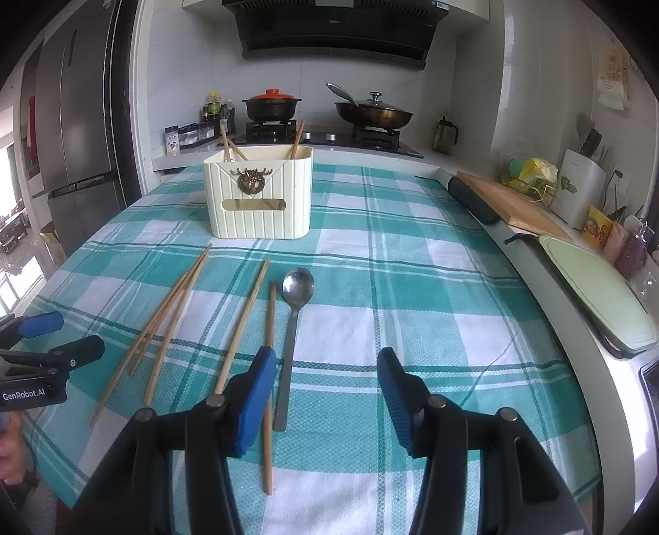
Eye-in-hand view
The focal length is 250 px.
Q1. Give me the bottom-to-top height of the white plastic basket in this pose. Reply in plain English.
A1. I'd say 120 millimetres.

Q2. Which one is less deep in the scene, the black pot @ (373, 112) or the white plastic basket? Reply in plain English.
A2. The white plastic basket, it seems.

